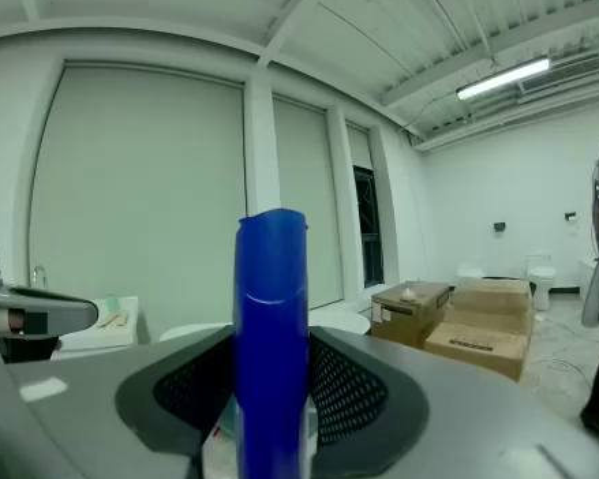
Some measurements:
From where the picture was taken, the tall blue bottle at <272, 360> is about 0.08 metres away.
The camera is separated from pixel <399, 124> by 2.83 metres.
The estimated depth of pixel <344, 161> from the camera is 2.02 metres.
The Euclidean distance from pixel <113, 264> to the tall blue bottle at <272, 360> measures 1.46 metres.
By my estimate, pixel <295, 133> is 1.88 metres from the camera.
In this image, the depth of pixel <113, 264> is roughly 0.99 metres.
Looking at pixel <356, 154> and pixel <246, 40>, what sits nearer the lens is pixel <246, 40>.
As the crow flies, pixel <356, 154> to pixel <344, 161> is 0.56 metres.
